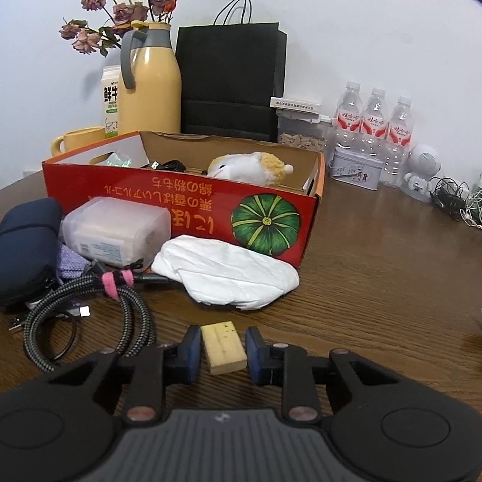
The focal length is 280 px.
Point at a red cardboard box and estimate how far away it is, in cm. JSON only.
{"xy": [186, 208], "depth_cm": 24.5}
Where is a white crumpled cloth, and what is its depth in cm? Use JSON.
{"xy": [227, 274], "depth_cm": 20.2}
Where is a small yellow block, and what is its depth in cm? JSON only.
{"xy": [223, 347], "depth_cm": 13.0}
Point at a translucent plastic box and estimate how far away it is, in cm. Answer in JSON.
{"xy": [115, 230], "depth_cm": 20.9}
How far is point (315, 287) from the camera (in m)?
0.224
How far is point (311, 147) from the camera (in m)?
0.502
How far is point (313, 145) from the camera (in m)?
0.498
